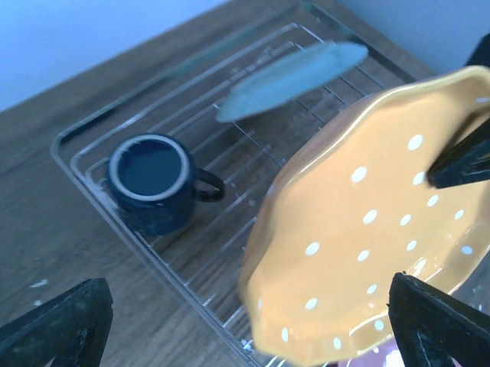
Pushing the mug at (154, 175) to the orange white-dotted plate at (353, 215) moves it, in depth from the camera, closer
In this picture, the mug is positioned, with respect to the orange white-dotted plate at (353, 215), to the left.
